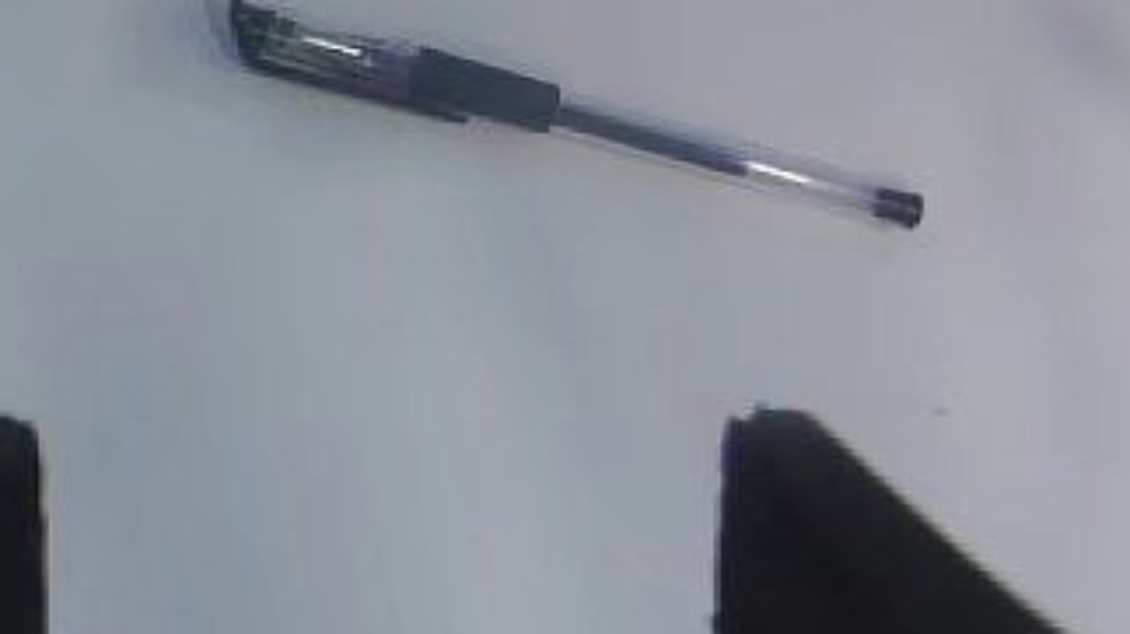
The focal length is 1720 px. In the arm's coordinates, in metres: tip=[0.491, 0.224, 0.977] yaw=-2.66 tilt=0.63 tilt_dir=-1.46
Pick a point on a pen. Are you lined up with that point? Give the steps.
Pen: at (565, 106)
Where the gripper would land if lowered straight down: (88, 481)
Offset right in the picture ≈ 0.093 m
Offset up in the picture ≈ 0.073 m
Picture right, in the arm's axes = (cos(yaw), sin(yaw)) = (cos(-2.66), sin(-2.66)) = (-0.886, -0.463)
Picture up, in the arm's axes = (-sin(yaw), cos(yaw)) = (0.463, -0.886)
Move = offset right * picture right + offset up * picture up = 0.093 * (-0.886, -0.463) + 0.073 * (0.463, -0.886) = (-0.049, -0.108) m
Goal = tip + move = (0.491, 0.224) + (-0.049, -0.108) = (0.442, 0.116) m
Length of the move = sqrt((-0.049)^2 + (-0.108)^2) = 0.119 m
Lined up (within 0.02 m)? 0.119 >= 0.02, so no
